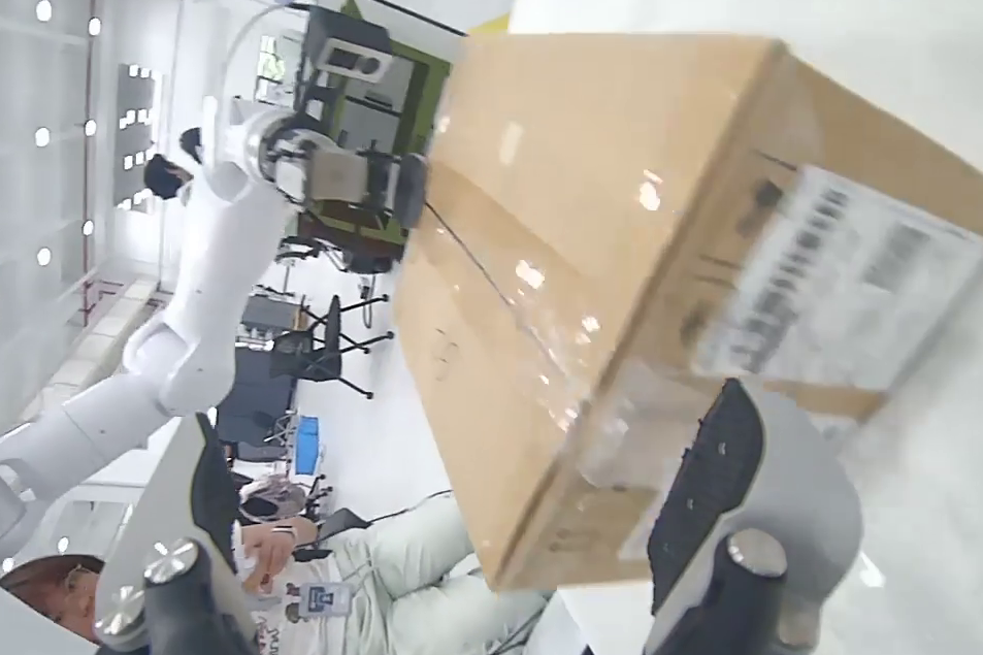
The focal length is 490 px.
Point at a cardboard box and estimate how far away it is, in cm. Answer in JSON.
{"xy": [650, 217], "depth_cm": 15.8}
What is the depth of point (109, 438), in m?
0.581
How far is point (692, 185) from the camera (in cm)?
14.2
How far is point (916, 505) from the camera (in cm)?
20.7
